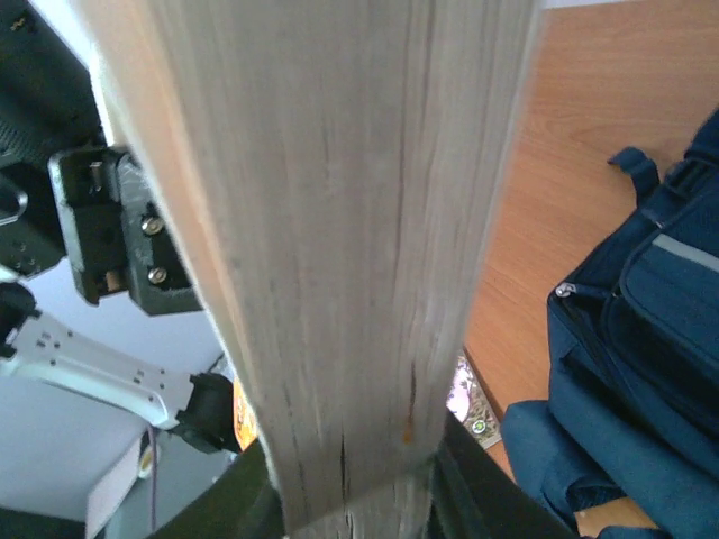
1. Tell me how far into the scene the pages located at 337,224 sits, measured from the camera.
about 49 millimeters
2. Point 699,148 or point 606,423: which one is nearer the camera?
point 606,423
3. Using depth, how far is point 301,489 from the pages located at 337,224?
about 44 millimeters
